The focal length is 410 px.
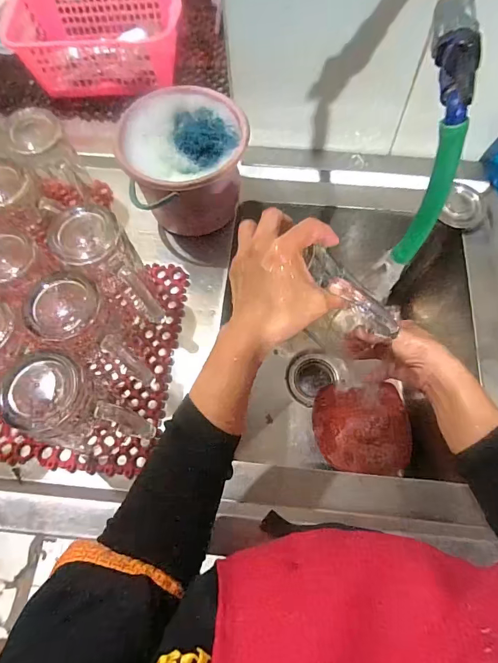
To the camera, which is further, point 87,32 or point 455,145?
point 87,32

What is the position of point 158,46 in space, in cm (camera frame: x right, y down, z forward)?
(-15.4, -48.3, 68.6)

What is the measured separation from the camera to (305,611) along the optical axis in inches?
8.20

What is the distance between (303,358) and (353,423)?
17.8 centimetres

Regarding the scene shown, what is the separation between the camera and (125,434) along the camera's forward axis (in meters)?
0.51

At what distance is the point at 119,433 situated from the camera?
510 mm

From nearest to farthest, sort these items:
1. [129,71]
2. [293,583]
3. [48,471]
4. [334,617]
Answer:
[334,617] < [293,583] < [48,471] < [129,71]

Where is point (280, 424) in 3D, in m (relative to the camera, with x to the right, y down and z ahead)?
(0.062, 0.184, 0.796)

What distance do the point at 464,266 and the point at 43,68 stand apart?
0.77m

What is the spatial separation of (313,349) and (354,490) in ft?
1.30

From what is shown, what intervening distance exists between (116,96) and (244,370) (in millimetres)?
671

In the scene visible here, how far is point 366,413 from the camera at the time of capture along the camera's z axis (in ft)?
2.43

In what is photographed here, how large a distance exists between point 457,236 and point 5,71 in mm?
882

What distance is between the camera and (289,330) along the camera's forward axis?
328 millimetres

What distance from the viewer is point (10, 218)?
517 millimetres

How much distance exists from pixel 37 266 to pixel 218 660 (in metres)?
0.42

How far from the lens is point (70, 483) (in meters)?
0.48

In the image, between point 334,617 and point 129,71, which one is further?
point 129,71

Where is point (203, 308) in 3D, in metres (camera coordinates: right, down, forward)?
(-0.064, -0.033, 0.572)

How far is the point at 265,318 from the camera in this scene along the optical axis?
12.85 inches

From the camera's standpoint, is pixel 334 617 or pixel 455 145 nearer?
pixel 334 617

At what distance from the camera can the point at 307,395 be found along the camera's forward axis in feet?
2.76

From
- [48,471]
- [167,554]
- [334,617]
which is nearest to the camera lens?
[334,617]
